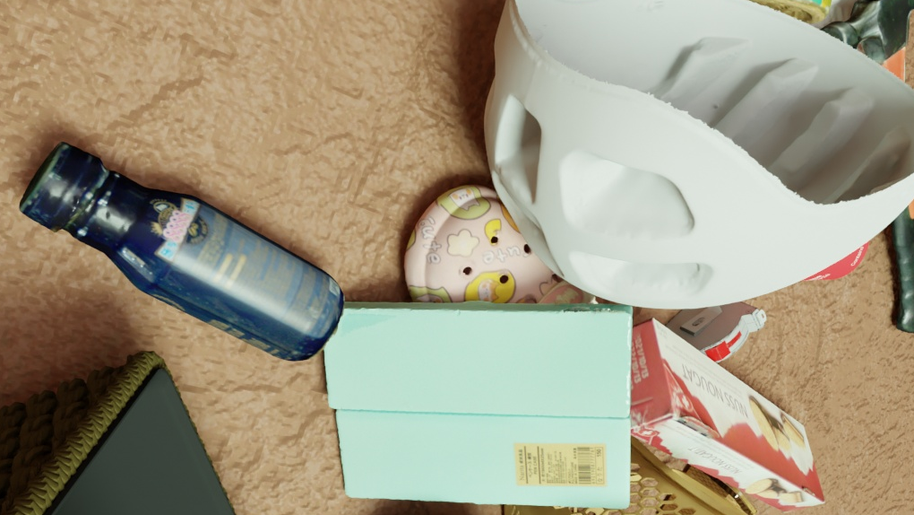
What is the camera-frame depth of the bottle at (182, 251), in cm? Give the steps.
Edge pixels: (32, 177), (335, 329)
Real size across the line of sight ≈ 17.7 cm
Size in the image = √((335 − 32)² + (329 − 177)²) = 339 px
Focal length ≈ 820 px
Distance from the camera = focal length × real size ÷ size in the image = 820 × 17.7 ÷ 339 = 42.8 cm
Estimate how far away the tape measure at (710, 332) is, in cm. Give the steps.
Edge pixels: (666, 325), (764, 325)
Real size across the line of sight ≈ 7.6 cm
Size in the image = 764 − 666 = 98 px
Distance from the camera = focal length × real size ÷ size in the image = 820 × 7.6 ÷ 98 = 63.6 cm
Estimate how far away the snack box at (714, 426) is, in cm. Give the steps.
Edge pixels: (631, 364), (822, 502)
Real size across the line of sight ≈ 17.7 cm
Size in the image = √((822 − 631)² + (502 − 364)²) = 236 px
Distance from the camera = focal length × real size ÷ size in the image = 820 × 17.7 ÷ 236 = 61.5 cm
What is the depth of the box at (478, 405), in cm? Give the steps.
Edge pixels: (326, 397), (631, 403)
Real size across the line of sight ≈ 18.6 cm
Size in the image = √((631 − 326)² + (403 − 397)²) = 305 px
Distance from the camera = focal length × real size ÷ size in the image = 820 × 18.6 ÷ 305 = 50.0 cm
